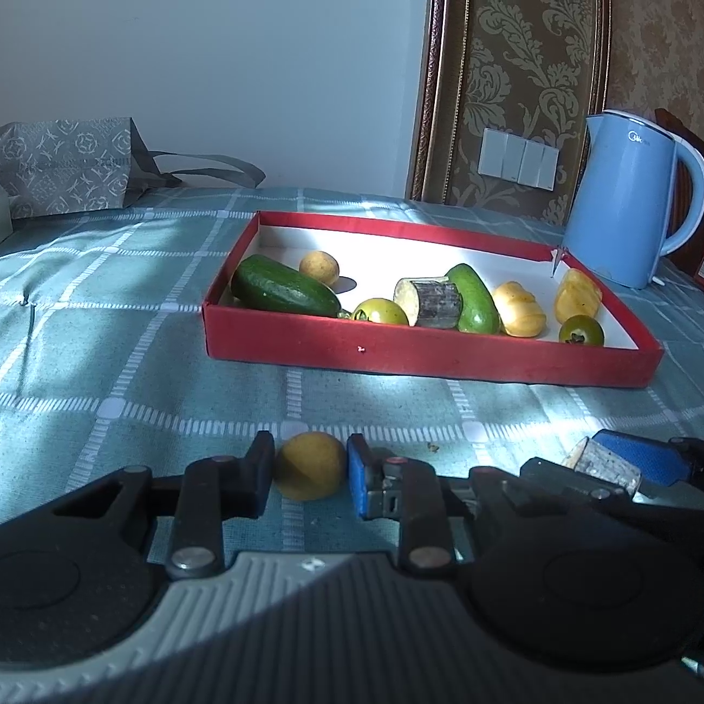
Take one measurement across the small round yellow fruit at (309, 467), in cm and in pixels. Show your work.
Real size ≈ 2.5 cm
Edge pixels: (308, 432), (311, 500)
Size in pixels = √((311 − 308)² + (500 − 432)²) = 68 px
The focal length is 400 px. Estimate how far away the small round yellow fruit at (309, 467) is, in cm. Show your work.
Depth = focal length × real size ÷ size in pixels = 400 × 2.5 ÷ 68 = 14.7 cm
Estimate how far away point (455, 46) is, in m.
0.510
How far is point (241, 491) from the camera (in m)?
0.095
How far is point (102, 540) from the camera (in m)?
0.059
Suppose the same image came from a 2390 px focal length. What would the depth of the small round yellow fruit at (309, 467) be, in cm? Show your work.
Depth = focal length × real size ÷ size in pixels = 2390 × 2.5 ÷ 68 = 87.9 cm
